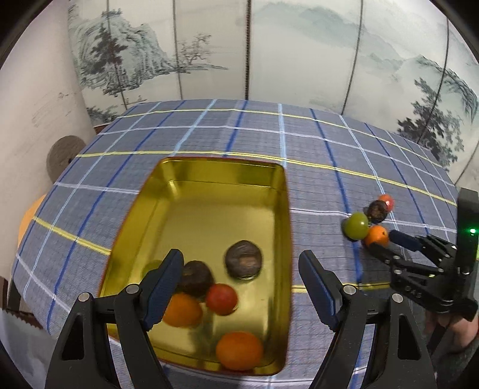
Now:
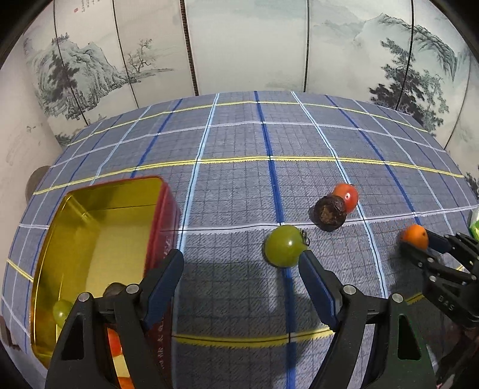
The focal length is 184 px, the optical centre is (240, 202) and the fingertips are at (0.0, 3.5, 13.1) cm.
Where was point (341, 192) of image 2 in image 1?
[384, 199]
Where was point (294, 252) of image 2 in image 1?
[365, 228]
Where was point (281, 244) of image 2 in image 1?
[358, 224]
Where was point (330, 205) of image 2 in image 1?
[379, 205]
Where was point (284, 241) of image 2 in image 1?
[359, 222]
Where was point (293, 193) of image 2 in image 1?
[353, 195]
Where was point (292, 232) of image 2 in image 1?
[363, 217]
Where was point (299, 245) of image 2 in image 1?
[367, 226]
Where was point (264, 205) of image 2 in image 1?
[337, 200]
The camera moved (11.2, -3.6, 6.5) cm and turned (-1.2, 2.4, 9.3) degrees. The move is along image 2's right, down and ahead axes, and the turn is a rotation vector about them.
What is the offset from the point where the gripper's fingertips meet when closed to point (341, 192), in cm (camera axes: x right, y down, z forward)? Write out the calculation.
Match in image 1: (384, 199)
Lens distortion: too large to triangulate
Depth ≈ 17.4 cm
Right of the camera ≈ 10.7 cm
Down from the camera ≈ -1.0 cm
Offset = (right, down, depth) − fingertips = (10.7, -1.0, 17.4) − (0.0, 3.5, 13.1) = (10.7, -4.5, 4.3) cm
Between the fingers? no
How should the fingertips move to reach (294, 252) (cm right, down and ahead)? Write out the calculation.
Match in image 1: (365, 228)
Lens distortion: too large to triangulate
Depth ≈ 13.7 cm
Right of the camera ≈ 4.3 cm
Down from the camera ≈ 3.9 cm
Offset = (right, down, depth) − fingertips = (4.3, 3.9, 13.7) − (0.0, 3.5, 13.1) = (4.3, 0.4, 0.6) cm
Between the fingers? maybe
